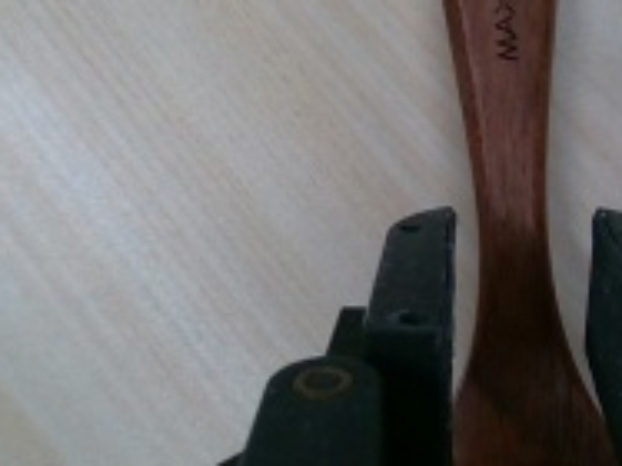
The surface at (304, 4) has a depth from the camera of 14 centimeters.
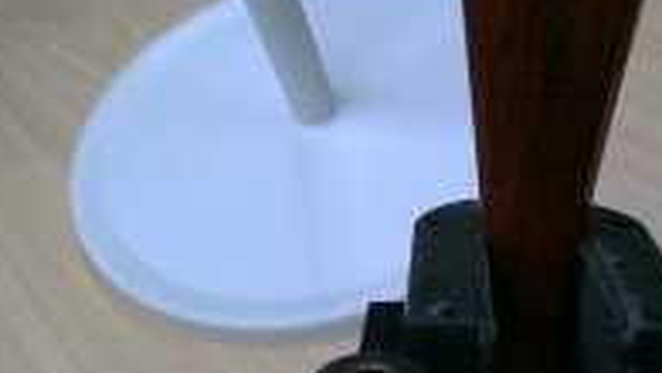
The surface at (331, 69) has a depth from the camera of 33 centimeters.
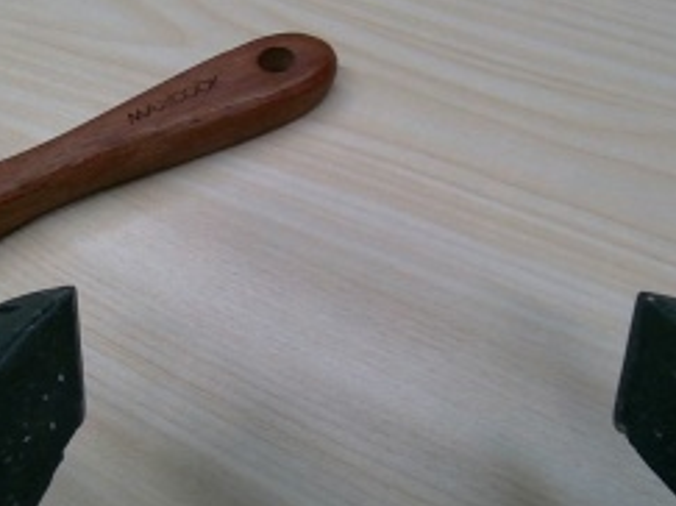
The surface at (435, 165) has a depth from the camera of 16 centimeters.
